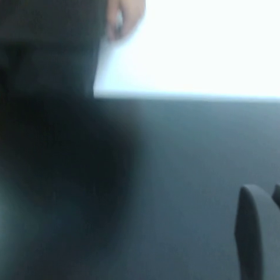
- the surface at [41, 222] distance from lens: 13.9 inches
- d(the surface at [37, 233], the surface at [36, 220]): 0.7 inches
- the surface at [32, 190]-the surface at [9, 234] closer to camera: The surface at [9, 234]
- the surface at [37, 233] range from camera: 13.4 inches
